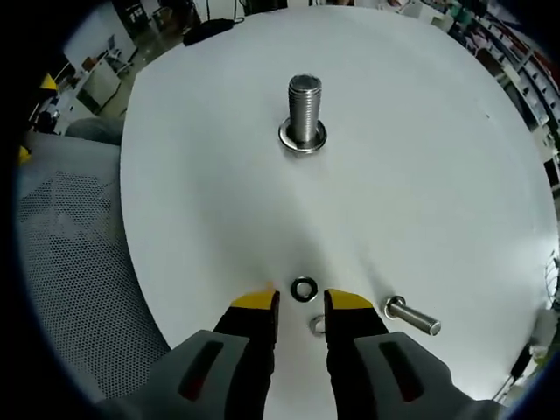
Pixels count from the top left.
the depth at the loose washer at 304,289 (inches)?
About 4.9 in.
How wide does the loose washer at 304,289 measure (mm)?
Close to 20 mm.
